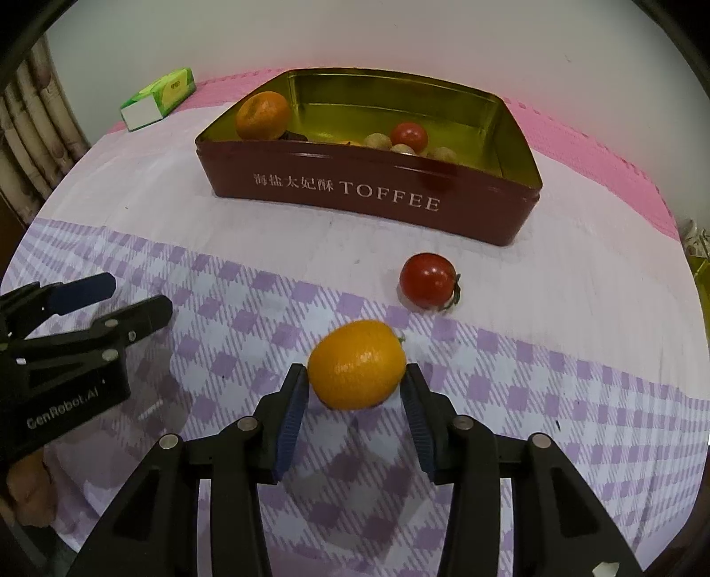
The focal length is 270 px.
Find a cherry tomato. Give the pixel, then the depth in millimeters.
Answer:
[427,280], 125 millimeters

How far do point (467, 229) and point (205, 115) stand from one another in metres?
0.36

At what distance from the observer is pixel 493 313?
14.0 centimetres

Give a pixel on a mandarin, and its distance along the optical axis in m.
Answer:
[263, 116], 0.142 m

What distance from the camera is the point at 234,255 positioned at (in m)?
0.16

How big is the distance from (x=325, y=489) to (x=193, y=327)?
0.11 meters

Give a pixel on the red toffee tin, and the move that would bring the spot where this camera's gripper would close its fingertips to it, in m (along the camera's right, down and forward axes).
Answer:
[368, 195], offset (0.009, -0.100, 0.027)

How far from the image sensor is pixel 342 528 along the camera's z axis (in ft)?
0.30

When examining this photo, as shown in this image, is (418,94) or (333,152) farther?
(418,94)

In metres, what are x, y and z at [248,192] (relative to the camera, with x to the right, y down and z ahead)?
(-0.075, -0.078, 0.176)

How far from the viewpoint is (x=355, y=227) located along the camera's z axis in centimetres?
16.7

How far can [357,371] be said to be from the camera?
0.10 metres

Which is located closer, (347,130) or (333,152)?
(333,152)

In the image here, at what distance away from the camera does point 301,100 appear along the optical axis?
25.3 cm

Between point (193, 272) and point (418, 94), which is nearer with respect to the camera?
point (193, 272)

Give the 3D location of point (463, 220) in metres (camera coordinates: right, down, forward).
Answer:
(0.067, -0.049, 0.152)

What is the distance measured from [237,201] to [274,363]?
126 millimetres

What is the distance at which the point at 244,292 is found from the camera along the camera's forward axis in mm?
147

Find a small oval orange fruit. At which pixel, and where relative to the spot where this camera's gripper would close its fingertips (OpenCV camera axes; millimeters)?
[357, 364], offset (1, -13, -31)

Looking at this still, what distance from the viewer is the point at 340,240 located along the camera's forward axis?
16.2 centimetres

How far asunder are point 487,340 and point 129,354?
21.3cm
